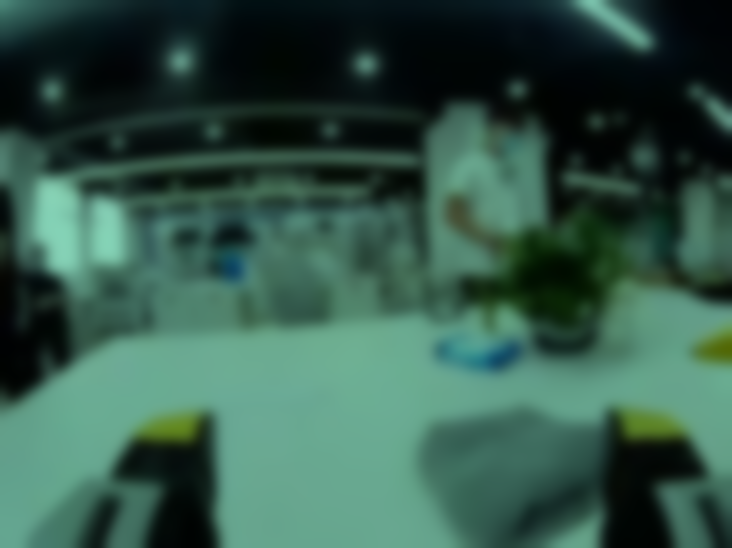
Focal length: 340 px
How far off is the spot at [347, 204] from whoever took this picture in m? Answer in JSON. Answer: {"answer_m": 5.69}
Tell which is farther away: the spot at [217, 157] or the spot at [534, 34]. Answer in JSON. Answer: {"answer": "spot at [217, 157]"}
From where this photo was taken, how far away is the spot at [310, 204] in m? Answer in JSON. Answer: {"answer_m": 5.68}
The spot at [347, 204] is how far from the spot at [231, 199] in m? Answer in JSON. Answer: {"answer_m": 2.06}
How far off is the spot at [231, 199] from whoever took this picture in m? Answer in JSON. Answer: {"answer_m": 5.56}
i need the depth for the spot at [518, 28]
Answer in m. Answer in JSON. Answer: {"answer_m": 2.41}
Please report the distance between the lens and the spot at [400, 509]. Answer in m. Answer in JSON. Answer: {"answer_m": 0.29}
